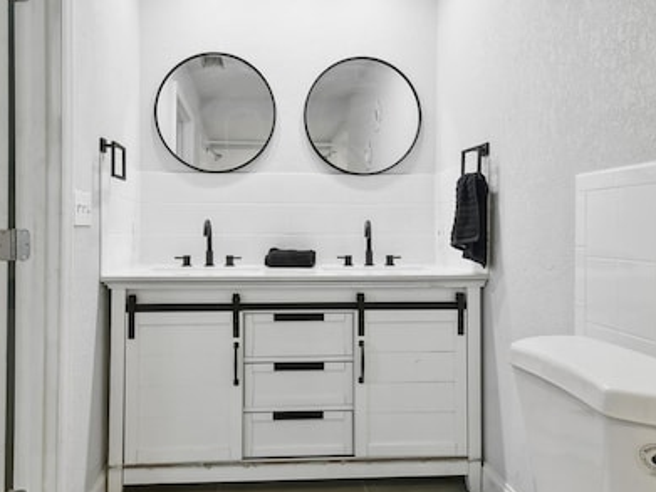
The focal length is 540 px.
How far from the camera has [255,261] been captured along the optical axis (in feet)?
8.95

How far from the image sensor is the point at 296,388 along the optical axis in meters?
2.18

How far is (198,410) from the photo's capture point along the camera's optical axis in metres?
2.12

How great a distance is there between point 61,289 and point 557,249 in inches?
58.8

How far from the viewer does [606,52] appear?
4.89ft

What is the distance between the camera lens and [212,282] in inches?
82.5

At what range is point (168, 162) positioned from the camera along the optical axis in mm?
2674

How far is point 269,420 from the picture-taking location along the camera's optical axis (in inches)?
85.0

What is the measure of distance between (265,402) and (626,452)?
152 centimetres

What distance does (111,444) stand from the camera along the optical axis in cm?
205

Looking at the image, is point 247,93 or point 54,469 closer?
point 54,469

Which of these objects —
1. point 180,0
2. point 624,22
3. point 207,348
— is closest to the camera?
point 624,22

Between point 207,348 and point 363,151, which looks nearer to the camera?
point 207,348

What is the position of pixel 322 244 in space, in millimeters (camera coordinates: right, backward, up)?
(-35, -2791, 10)

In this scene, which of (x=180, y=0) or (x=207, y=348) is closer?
(x=207, y=348)

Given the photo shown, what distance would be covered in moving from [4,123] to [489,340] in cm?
189

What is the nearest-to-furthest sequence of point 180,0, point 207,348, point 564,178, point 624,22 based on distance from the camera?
point 624,22 → point 564,178 → point 207,348 → point 180,0

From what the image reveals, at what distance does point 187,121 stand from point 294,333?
49.1 inches

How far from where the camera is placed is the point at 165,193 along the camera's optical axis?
2.67 meters

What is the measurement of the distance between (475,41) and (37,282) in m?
1.95

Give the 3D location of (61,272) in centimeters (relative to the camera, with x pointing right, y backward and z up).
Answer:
(-79, -154, -8)

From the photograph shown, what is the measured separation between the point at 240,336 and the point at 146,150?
1.14 m

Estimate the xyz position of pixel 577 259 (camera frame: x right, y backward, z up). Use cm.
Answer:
(69, -157, -4)
